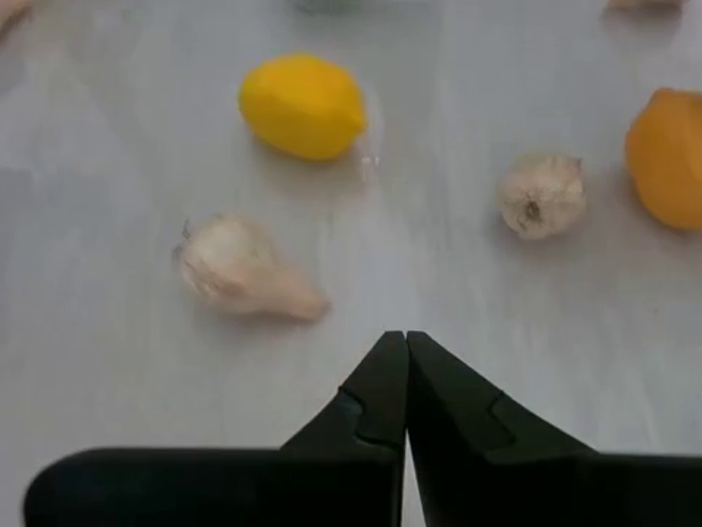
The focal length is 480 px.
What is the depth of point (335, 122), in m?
0.23
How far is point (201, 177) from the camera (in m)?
0.26
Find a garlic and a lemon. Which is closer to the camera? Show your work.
Garlic: at (233, 268), depth ~ 19.0 cm
Lemon: at (300, 100), depth ~ 22.9 cm
Depths: 19.0 < 22.9
Closer to the camera: garlic
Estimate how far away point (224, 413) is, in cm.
19.7
